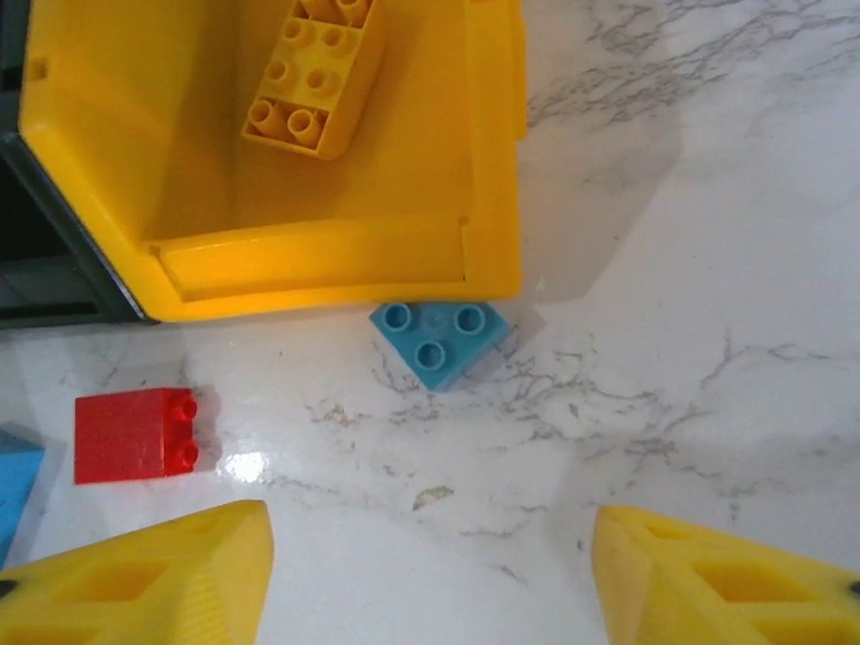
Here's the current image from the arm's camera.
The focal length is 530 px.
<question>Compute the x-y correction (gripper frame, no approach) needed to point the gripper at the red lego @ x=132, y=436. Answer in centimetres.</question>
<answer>Left: 10.6 centimeters and down: 4.0 centimeters</answer>
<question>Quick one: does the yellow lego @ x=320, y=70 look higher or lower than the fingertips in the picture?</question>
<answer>Higher</answer>
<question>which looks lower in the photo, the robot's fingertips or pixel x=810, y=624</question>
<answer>Pixel x=810, y=624</answer>
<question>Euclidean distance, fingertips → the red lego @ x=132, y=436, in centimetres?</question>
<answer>Approx. 14.0 centimeters</answer>
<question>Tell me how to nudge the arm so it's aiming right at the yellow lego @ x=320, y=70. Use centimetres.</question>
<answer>Left: 3.9 centimeters and up: 7.6 centimeters</answer>
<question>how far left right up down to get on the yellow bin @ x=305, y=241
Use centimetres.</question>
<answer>Left: 3.8 centimeters and up: 3.0 centimeters</answer>
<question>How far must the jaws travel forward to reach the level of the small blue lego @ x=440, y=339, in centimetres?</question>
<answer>Approx. 7.6 centimeters</answer>
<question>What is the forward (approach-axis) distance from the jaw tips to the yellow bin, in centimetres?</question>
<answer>Approx. 8.1 centimeters</answer>
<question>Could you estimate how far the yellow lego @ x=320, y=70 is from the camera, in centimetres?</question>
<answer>Approx. 17.8 centimeters</answer>
